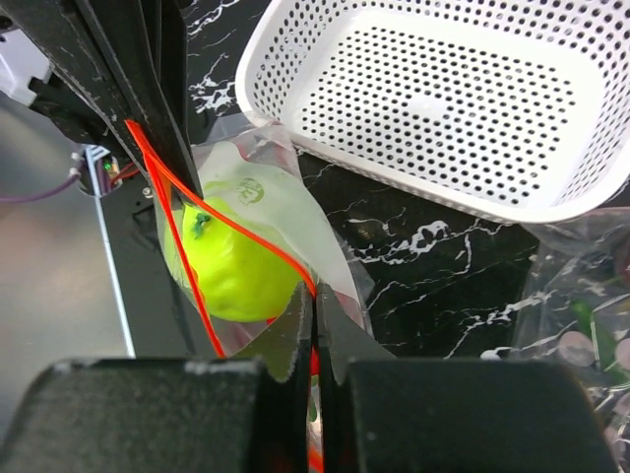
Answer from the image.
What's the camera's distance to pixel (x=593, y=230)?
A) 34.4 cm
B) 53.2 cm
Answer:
A) 34.4 cm
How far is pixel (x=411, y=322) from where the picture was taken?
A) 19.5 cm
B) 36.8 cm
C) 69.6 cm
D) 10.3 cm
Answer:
B) 36.8 cm
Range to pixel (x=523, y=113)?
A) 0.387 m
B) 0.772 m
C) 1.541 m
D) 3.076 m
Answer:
A) 0.387 m
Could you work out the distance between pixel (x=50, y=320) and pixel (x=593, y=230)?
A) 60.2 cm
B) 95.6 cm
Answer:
A) 60.2 cm
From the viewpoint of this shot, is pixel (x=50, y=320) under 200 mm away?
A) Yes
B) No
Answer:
B) No
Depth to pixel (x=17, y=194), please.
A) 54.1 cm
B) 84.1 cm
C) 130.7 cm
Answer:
A) 54.1 cm
